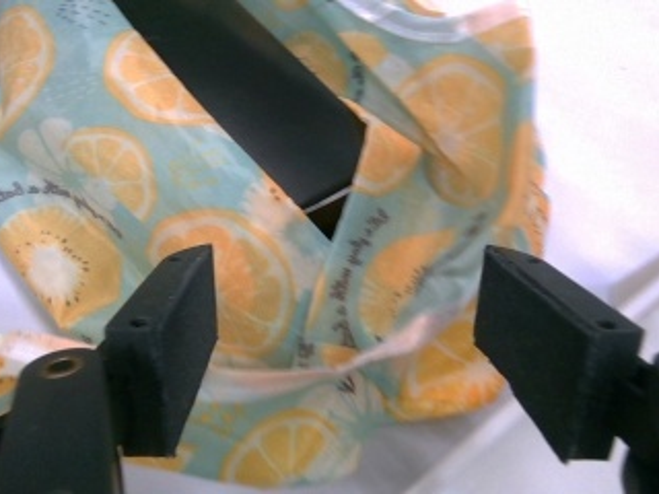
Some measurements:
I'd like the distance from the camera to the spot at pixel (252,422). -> about 5.1 in
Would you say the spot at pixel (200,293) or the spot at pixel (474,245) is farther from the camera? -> the spot at pixel (474,245)
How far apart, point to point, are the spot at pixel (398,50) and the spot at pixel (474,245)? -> about 2.8 in
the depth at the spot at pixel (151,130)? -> about 5.3 in
